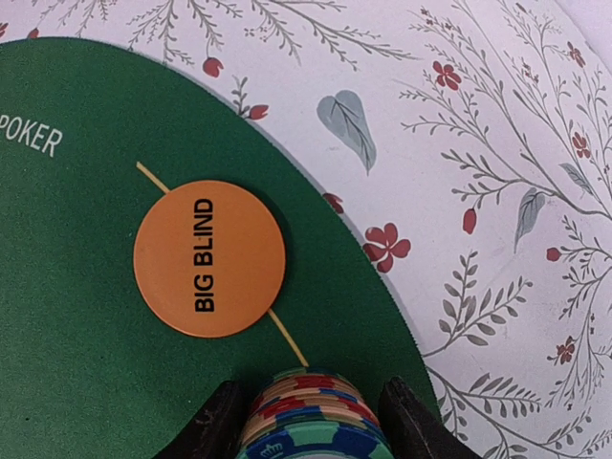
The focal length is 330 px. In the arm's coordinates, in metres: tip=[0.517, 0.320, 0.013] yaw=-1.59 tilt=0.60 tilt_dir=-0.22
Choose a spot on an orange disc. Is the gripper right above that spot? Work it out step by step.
Orange disc: pixel (208, 248)
Where the gripper would land: (311, 394)
Error right in the picture ≈ -0.031 m
Error up in the picture ≈ 0.047 m
Picture right, in the arm's axes = (cos(yaw), sin(yaw)) = (cos(-1.59), sin(-1.59)) = (-0.019, -1.000)
Picture up, in the arm's axes = (-sin(yaw), cos(yaw)) = (1.000, -0.019)
Move = error right × picture right + error up × picture up = -0.031 × (-0.019, -1.000) + 0.047 × (1.000, -0.019) = (0.048, 0.030) m
New position = tip + move = (0.517, 0.320) + (0.048, 0.030) = (0.565, 0.350) m
Distance to move = √(0.048² + 0.030²) = 0.057 m
Lined up (within 0.02 m)? 0.057 ≥ 0.02, so no
